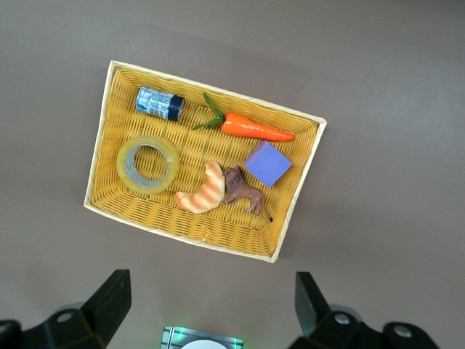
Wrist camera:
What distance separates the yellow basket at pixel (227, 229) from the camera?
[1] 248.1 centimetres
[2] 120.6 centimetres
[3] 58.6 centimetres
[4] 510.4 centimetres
3
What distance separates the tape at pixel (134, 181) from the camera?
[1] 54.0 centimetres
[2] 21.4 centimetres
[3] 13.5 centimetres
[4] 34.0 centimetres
1
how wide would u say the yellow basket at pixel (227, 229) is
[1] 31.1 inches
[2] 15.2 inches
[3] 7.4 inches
2
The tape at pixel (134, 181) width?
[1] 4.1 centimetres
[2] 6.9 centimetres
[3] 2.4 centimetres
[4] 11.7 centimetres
4
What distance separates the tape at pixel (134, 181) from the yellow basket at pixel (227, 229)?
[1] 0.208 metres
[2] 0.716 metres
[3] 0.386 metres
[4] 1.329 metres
1
